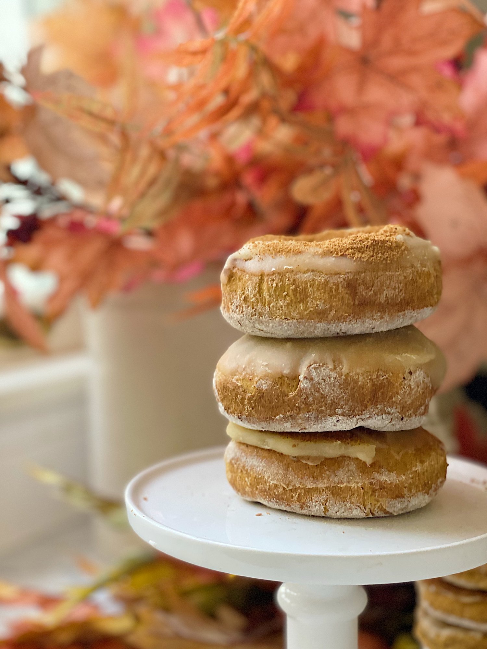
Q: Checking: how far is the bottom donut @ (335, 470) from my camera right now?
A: 15.0 inches
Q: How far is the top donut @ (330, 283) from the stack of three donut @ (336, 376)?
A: 1.3 inches
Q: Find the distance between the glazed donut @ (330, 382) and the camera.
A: 14.5 inches
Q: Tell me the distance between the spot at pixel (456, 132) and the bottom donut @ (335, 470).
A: 9.0 inches
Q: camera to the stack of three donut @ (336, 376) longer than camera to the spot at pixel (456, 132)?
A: no
